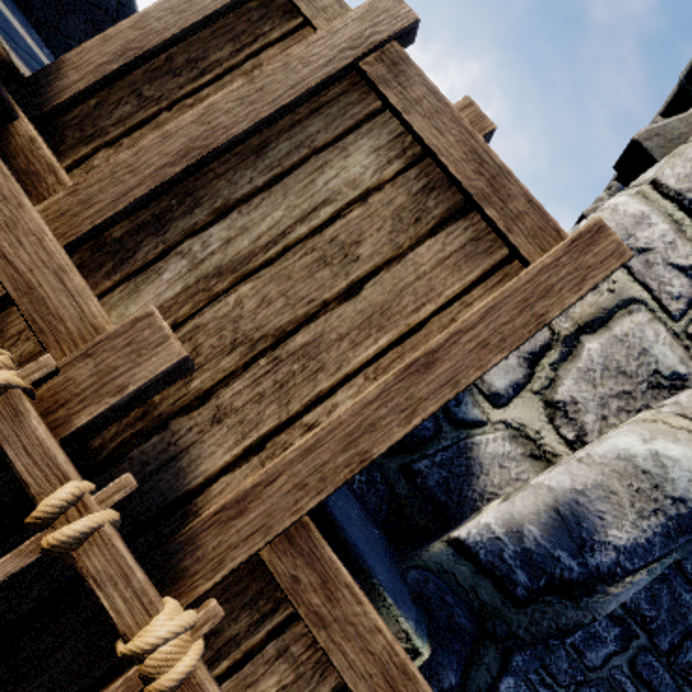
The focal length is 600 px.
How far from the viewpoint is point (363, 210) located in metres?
1.83

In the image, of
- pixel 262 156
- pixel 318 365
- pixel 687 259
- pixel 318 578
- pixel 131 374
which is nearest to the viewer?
pixel 131 374

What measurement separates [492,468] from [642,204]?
1.25m

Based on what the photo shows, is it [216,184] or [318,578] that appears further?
[216,184]

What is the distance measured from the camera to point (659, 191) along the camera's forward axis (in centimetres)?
249

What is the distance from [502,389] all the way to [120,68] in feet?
6.09

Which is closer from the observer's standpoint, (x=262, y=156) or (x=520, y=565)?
(x=262, y=156)

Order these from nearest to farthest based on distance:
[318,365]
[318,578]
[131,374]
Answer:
1. [131,374]
2. [318,578]
3. [318,365]

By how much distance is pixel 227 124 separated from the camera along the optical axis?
1794mm

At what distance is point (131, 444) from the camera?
1669 mm

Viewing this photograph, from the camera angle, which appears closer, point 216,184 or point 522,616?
point 216,184

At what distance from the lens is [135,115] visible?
2.04 meters

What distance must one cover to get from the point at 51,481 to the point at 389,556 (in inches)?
49.0

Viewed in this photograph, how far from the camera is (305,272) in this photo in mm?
1778

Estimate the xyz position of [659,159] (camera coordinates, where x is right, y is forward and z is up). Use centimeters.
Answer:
(149, 286, 90)

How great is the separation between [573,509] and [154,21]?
2.22 metres

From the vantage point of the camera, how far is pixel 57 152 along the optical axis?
6.54 ft

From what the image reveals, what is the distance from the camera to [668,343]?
2362 millimetres

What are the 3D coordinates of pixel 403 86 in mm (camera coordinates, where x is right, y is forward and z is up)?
(179, 1874, 831)

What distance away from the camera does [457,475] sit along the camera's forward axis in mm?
2393

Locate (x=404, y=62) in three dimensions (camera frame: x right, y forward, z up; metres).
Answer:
(0.19, 1.89, 0.92)

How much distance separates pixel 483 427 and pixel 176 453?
1.26 meters

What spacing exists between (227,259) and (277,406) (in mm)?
468
